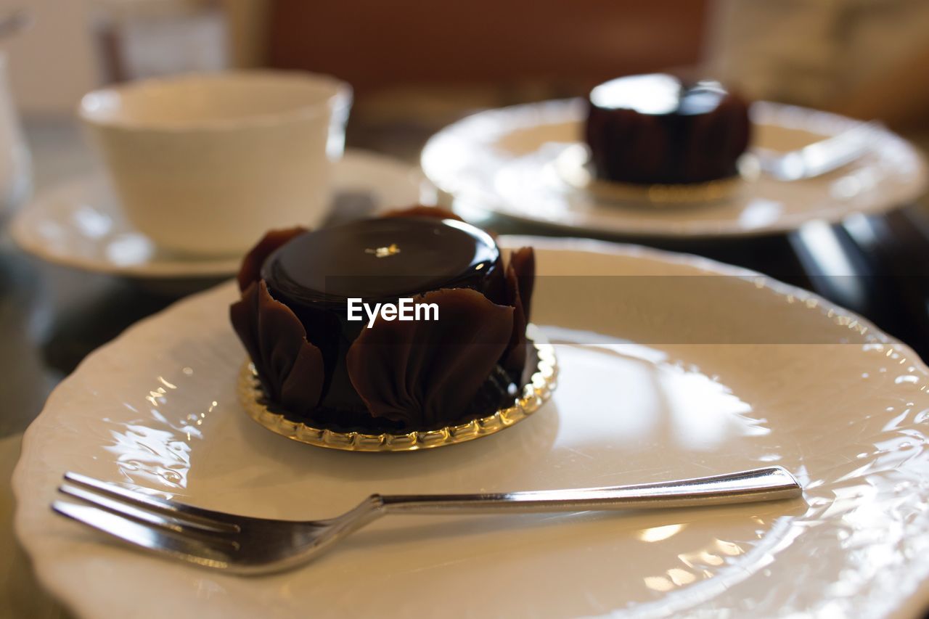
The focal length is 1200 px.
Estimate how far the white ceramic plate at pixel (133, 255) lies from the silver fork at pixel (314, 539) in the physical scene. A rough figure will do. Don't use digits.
eighteen centimetres
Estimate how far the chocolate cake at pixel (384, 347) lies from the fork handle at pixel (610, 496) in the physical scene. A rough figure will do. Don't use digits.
six centimetres
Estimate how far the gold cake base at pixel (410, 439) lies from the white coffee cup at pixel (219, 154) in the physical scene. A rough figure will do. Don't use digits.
fourteen centimetres
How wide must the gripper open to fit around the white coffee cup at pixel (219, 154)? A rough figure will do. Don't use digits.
eight centimetres
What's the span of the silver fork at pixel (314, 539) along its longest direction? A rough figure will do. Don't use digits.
fifteen centimetres
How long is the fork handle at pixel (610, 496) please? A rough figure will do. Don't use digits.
nine centimetres
